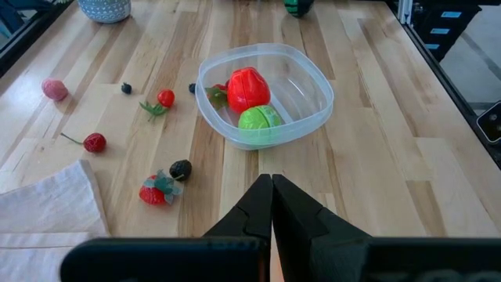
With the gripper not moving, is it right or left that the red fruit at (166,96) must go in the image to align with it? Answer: Right
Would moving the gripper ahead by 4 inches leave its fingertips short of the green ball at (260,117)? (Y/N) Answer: Y
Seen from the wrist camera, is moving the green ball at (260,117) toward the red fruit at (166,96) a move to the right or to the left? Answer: Left
